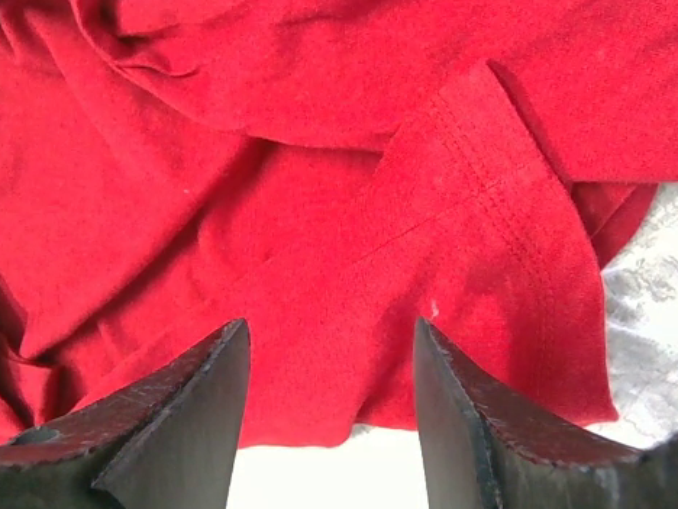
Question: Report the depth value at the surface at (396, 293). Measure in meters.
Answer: 0.203m or so.

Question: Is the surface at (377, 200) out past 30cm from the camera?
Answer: no

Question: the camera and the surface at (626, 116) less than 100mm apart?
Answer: no

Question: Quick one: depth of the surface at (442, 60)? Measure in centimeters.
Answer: Roughly 19.0cm from the viewpoint.

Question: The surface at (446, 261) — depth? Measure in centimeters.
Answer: Estimated at 19.2cm.

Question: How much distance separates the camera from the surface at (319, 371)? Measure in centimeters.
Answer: Close to 23.1cm.

